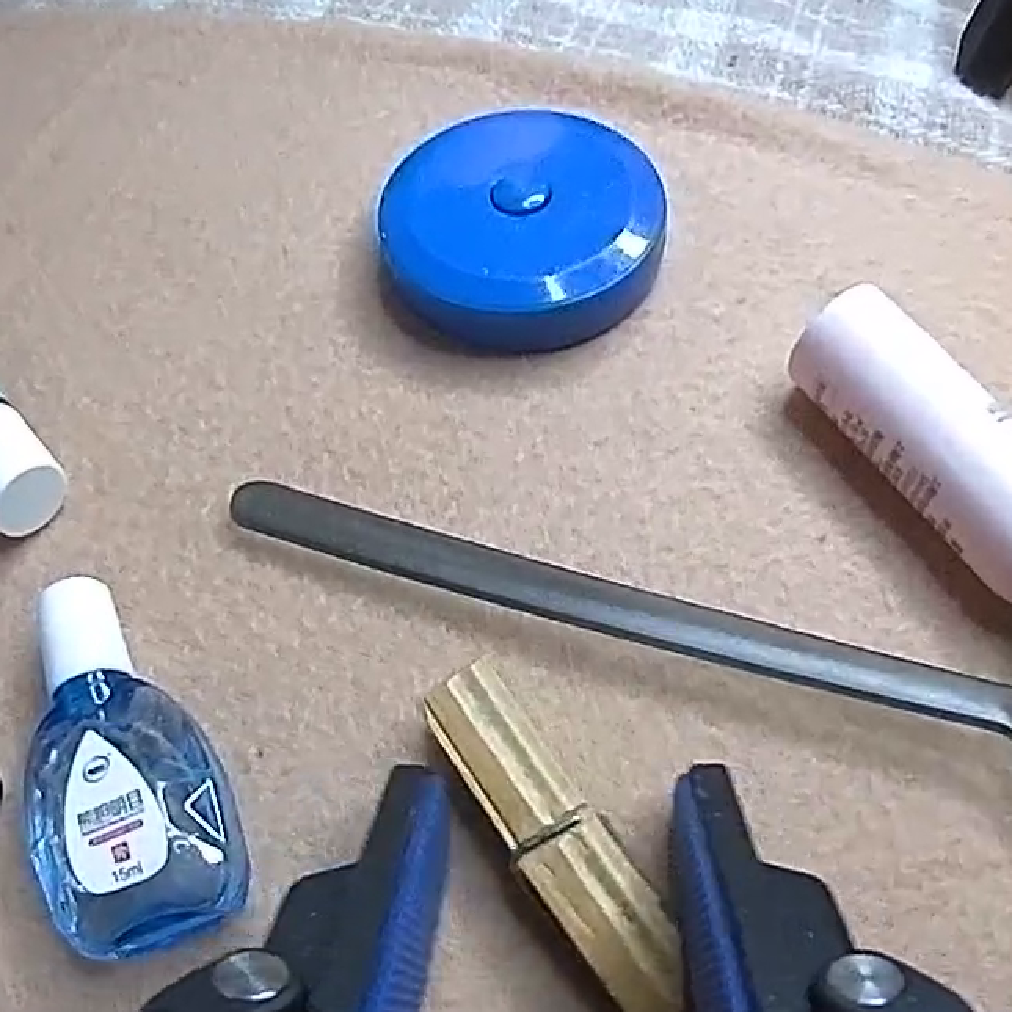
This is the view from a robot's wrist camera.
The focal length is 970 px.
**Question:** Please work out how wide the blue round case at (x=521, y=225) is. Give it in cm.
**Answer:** 4.9 centimeters

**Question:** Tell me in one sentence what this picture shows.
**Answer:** A gripper with blue-lined black jaws is over a tan fabric surface holding several small objects, including a round blue item, a long metal utensil, a gold tube and a small blue bottle.

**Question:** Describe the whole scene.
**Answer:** Various small items are spread out on a tan, felt-like surface, with a pale patterned area behind it. A round blue disc with a central button sits toward the back, a long metal handle crosses the middle, and a pale pink cylinder lies on the right. Nearer the gripper's jaws are a gold tube and a clear blue bottle with a white cap.

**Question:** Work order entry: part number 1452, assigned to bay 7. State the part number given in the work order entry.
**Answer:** The part number is 1452.

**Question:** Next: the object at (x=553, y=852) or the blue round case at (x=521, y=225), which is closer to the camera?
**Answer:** the object at (x=553, y=852)

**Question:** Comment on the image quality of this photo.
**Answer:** The scene is brightly lit and the main objects are easy to make out, though fine details look a little soft.

